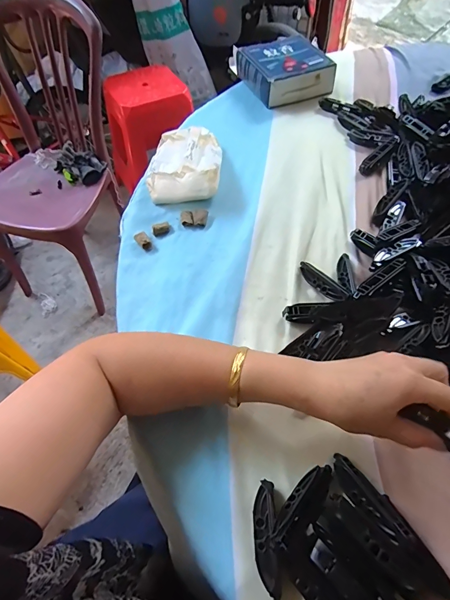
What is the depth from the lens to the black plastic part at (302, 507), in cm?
29.4
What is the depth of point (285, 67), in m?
0.65
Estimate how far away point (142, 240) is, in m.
0.47
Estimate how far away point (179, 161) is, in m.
0.51
